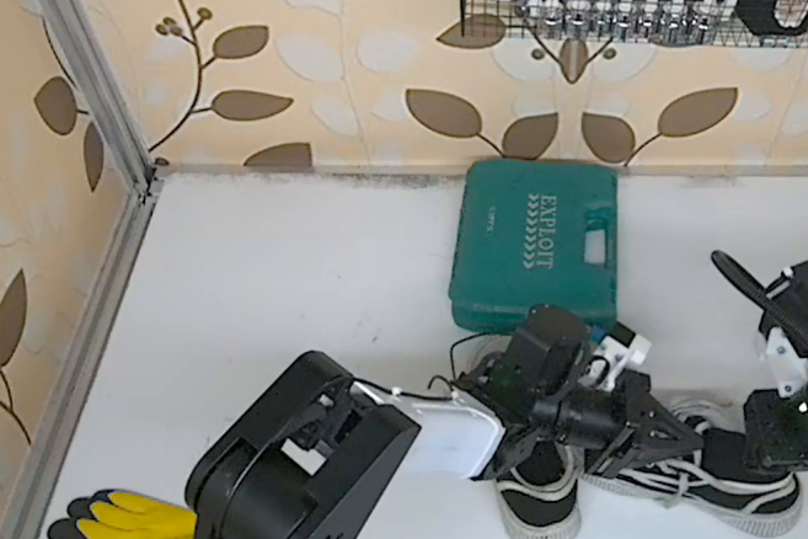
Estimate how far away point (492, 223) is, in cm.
110.5
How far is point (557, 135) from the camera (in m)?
1.229
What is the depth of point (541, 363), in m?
0.774
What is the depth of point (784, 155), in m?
1.250
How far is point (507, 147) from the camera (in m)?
1.238
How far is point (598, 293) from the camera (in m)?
1.041
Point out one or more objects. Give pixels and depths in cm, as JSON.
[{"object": "green plastic tool case", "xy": [534, 235], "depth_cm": 109.2}]
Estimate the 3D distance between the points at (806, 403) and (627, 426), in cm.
15.9
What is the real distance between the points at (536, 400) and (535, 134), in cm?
53.2
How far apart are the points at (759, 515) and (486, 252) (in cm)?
43.0
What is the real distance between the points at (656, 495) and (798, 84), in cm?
57.1
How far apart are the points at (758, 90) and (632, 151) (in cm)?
18.5
